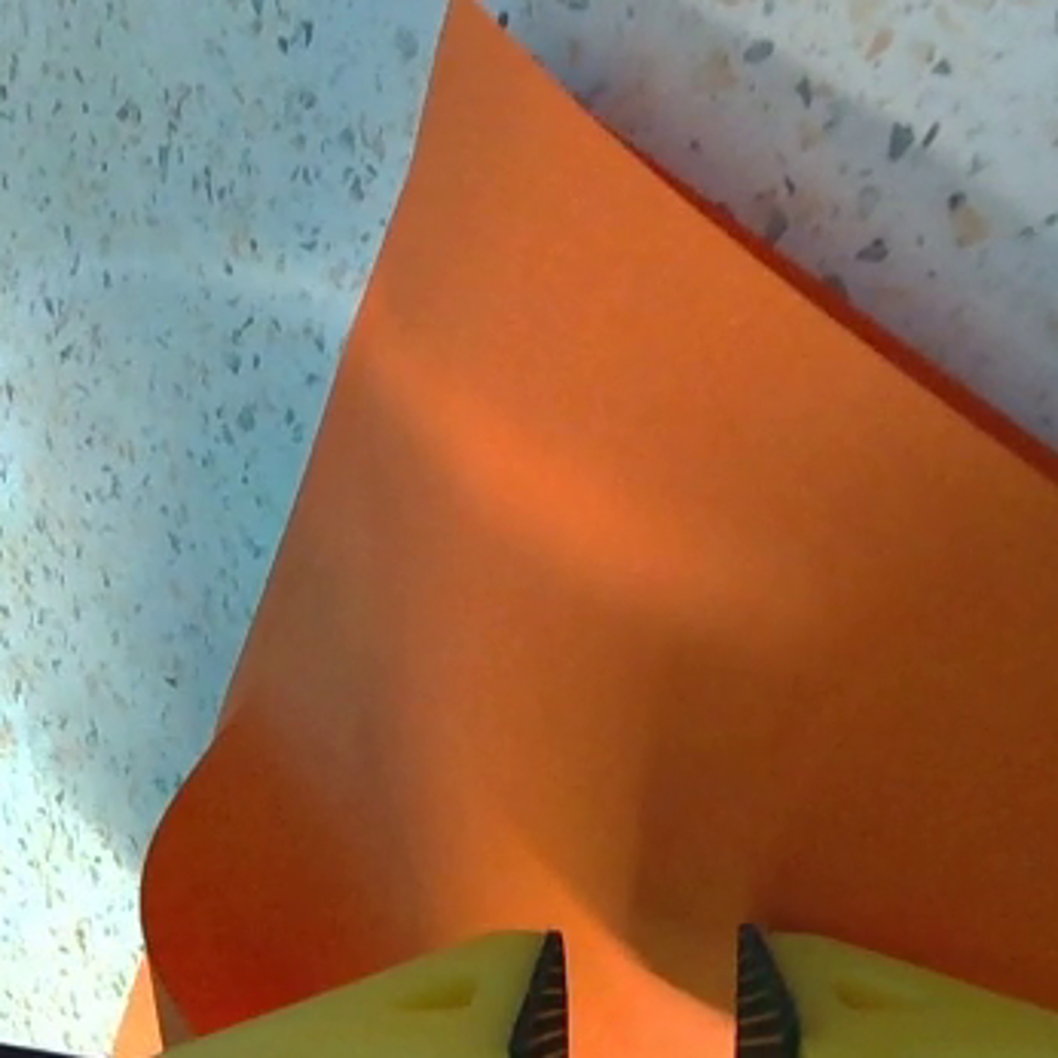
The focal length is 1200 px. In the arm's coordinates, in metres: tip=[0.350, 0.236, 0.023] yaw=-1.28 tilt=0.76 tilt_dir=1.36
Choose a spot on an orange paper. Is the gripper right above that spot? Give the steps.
Orange paper: pixel (680, 622)
Going straight down, the gripper lands at: (694, 963)
Offset right in the image ≈ 0.001 m
Offset up in the image ≈ 0.029 m
Image right, in the arm's axes = (cos(yaw), sin(yaw)) = (cos(-1.28), sin(-1.28)) = (0.287, -0.958)
Image up, in the arm's axes = (-sin(yaw), cos(yaw)) = (0.958, 0.287)
Move = offset right * image right + offset up * image up = 0.001 * (0.287, -0.958) + 0.029 * (0.958, 0.287) = (0.028, 0.007) m
New position = tip + move = (0.350, 0.236) + (0.028, 0.007) = (0.378, 0.243) m
Distance to move = sqrt(0.028^2 + 0.007^2) = 0.029 m
Lined up (within 0.02 m)? 0.029 >= 0.02, so no
